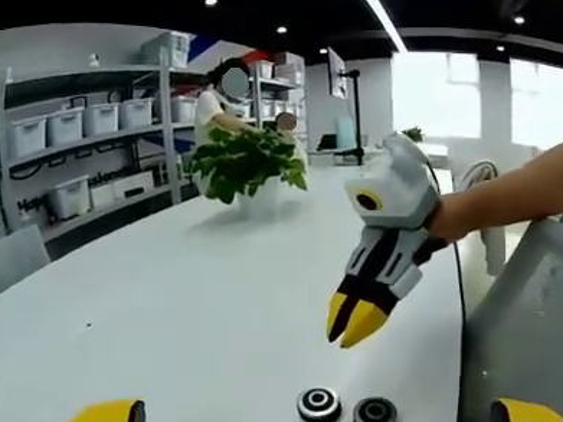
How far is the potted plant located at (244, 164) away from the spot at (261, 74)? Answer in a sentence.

I get 3.29 meters.

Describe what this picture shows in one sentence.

A hand holds a grey and white gripper device with yellow tips over a long white table with two round ringed objects and a leafy plant on it, while a person stands near shelves of white bins in the background.

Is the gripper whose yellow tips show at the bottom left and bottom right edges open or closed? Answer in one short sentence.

The gripper is open.

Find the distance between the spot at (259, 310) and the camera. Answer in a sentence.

It's about 0.46 meters away.

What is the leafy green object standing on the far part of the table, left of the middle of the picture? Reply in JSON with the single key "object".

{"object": "potted plant"}

